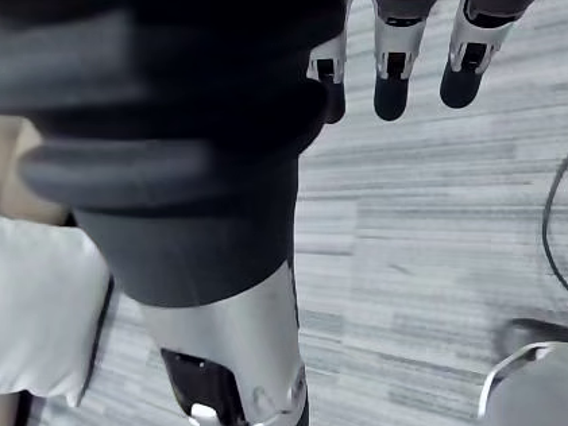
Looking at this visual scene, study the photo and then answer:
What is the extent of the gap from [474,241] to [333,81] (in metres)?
0.52

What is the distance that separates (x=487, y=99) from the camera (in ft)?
2.05

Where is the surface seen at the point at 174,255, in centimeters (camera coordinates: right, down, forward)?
(-1.7, 0.7, 6.7)

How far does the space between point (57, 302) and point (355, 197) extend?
714 mm

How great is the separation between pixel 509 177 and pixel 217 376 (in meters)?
0.62

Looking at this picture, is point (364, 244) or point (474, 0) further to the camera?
point (364, 244)

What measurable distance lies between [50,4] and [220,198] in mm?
31

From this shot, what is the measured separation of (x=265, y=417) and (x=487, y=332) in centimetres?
56.4

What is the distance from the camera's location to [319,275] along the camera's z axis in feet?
2.42

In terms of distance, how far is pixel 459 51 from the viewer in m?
0.14

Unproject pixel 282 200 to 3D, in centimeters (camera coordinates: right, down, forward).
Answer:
(0.0, -0.2, 7.0)

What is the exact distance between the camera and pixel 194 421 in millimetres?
86

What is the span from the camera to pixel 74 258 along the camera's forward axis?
103.5cm

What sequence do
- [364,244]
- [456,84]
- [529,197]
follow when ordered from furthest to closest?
[364,244] > [529,197] > [456,84]

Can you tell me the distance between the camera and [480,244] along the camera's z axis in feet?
1.91

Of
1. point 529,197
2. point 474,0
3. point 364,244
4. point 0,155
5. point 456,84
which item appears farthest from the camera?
point 0,155

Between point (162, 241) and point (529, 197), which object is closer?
point (162, 241)

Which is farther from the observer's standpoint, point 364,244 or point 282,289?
point 364,244

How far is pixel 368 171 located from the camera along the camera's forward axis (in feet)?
2.39

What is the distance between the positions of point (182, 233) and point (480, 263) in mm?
600

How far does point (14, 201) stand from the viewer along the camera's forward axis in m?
1.07

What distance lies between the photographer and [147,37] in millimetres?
49

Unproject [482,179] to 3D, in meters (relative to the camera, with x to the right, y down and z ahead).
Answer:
(0.308, -0.051, 0.601)
